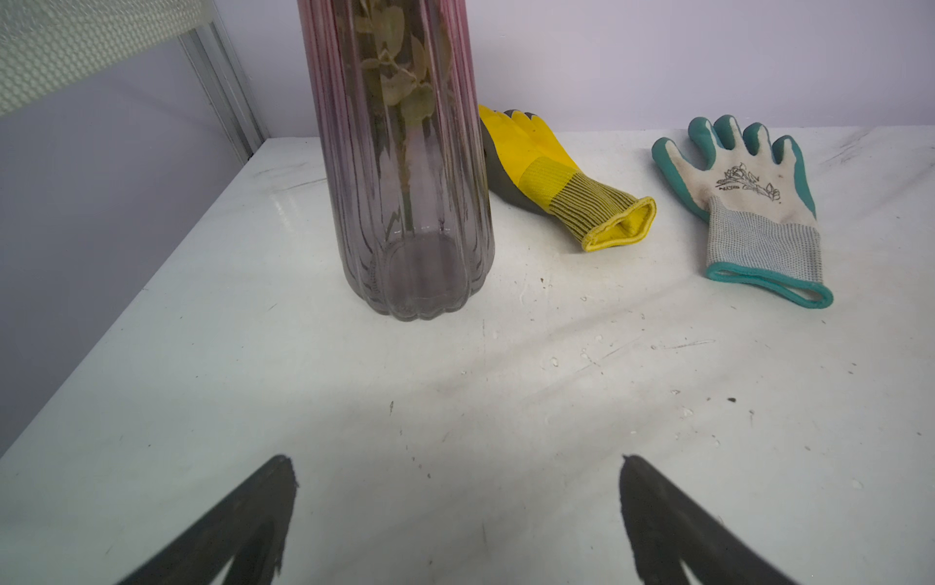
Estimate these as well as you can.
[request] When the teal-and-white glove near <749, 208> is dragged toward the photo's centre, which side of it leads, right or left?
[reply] left
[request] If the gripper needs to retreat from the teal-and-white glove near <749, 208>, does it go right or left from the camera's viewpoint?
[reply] left
